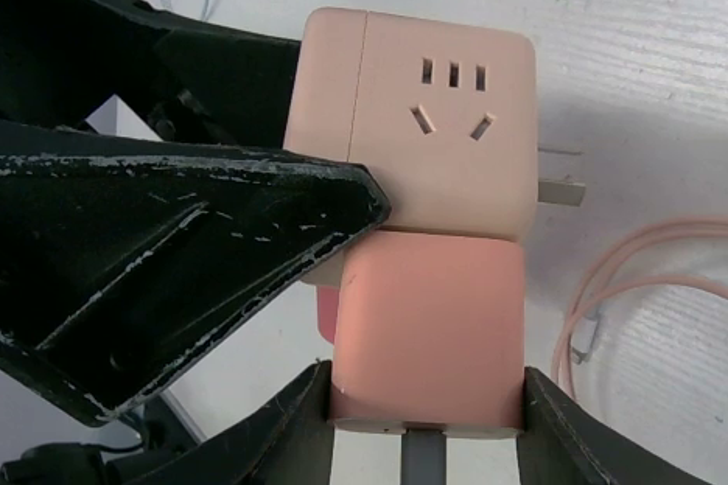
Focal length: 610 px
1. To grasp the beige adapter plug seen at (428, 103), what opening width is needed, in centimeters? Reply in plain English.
Measured across, the beige adapter plug seen at (428, 103) comes to 5.6cm.
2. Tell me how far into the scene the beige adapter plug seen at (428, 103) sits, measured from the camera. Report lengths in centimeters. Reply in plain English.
Along the camera's viewing axis, the beige adapter plug seen at (428, 103) is 13.8cm out.
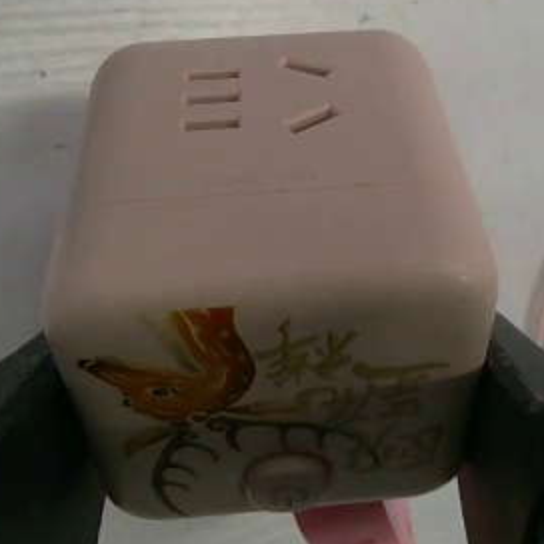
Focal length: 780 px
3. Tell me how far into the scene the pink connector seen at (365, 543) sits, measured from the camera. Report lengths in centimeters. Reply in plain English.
Along the camera's viewing axis, the pink connector seen at (365, 543) is 14.2cm out.
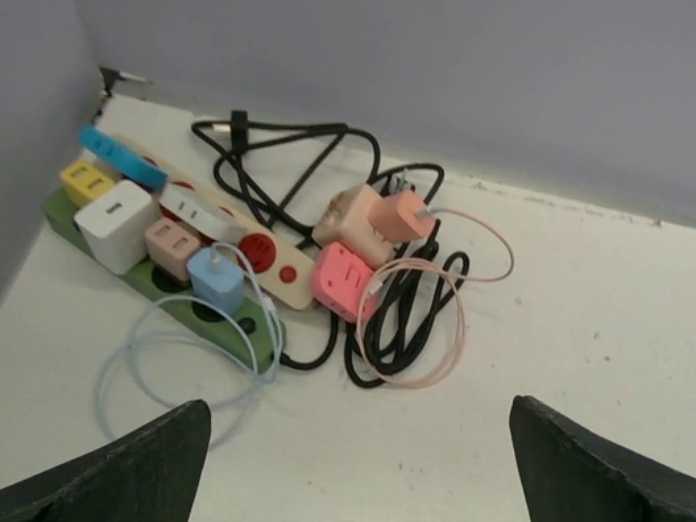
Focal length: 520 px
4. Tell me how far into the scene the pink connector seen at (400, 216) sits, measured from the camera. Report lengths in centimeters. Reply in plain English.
Along the camera's viewing axis, the pink connector seen at (400, 216) is 43.3cm out.
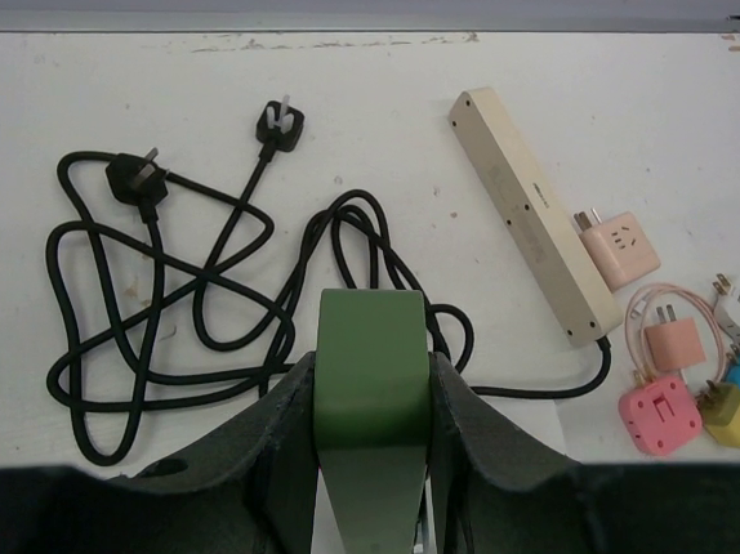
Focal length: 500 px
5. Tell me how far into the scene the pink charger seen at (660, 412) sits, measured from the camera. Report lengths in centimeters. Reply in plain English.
Along the camera's viewing axis, the pink charger seen at (660, 412) is 43.4cm out.
